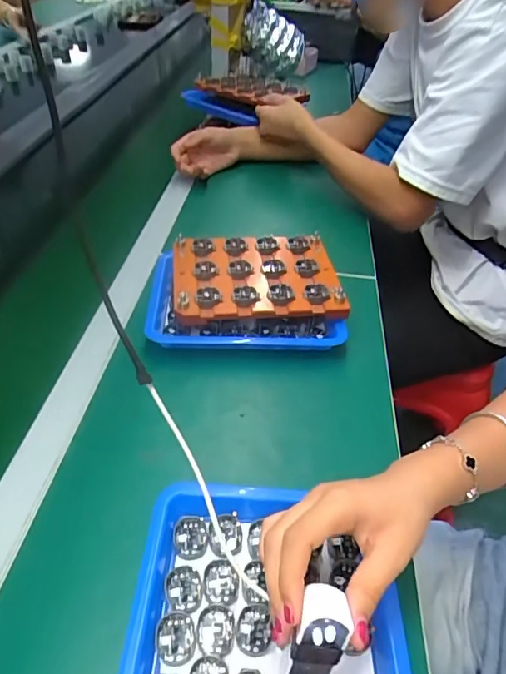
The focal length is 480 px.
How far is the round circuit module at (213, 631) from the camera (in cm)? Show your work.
Edge pixels: (215, 605), (215, 656)
Physical span: about 3.3 cm
Apparent span = 656 - 605 = 51 px
Distance = focal length * physical span / apparent span = 480 * 3.3 / 51 = 31.1 cm
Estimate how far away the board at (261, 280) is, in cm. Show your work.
Edge pixels: (172, 281), (338, 278)
Physical span: about 19.4 cm
Apparent span = sqrt((338 - 172)^2 + (281 - 278)^2) = 166 px
Distance = focal length * physical span / apparent span = 480 * 19.4 / 166 = 56.1 cm
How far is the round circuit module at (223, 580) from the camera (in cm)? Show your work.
Edge pixels: (221, 559), (221, 605)
Physical span: about 3.2 cm
Apparent span = 605 - 559 = 46 px
Distance = focal length * physical span / apparent span = 480 * 3.2 / 46 = 33.4 cm
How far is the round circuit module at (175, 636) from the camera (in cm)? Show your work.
Edge pixels: (175, 612), (175, 666)
Physical span: about 3.5 cm
Apparent span = 666 - 612 = 54 px
Distance = focal length * physical span / apparent span = 480 * 3.5 / 54 = 31.1 cm
